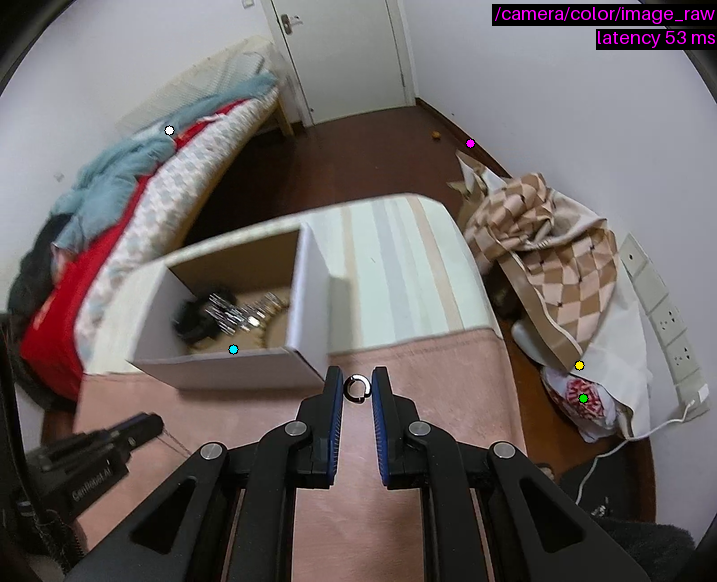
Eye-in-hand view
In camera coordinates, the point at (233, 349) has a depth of twenty-six centimetres.
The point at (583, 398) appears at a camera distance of thirty-seven centimetres.
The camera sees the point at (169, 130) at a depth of one hundred thirty-four centimetres.
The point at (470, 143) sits one hundred nineteen centimetres from the camera.
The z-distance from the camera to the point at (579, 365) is forty-two centimetres.
